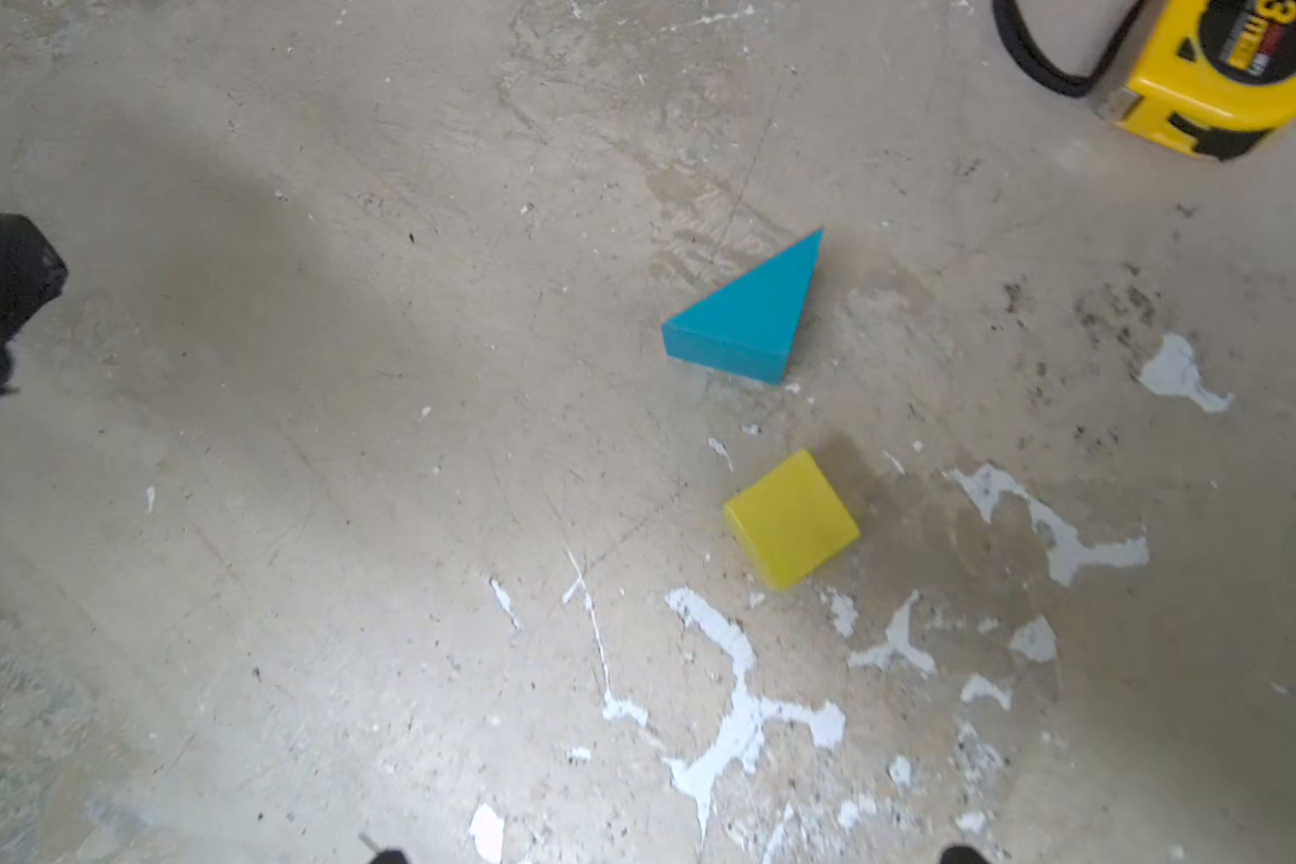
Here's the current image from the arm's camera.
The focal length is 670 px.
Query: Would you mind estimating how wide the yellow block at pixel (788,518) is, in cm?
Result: 3.1 cm
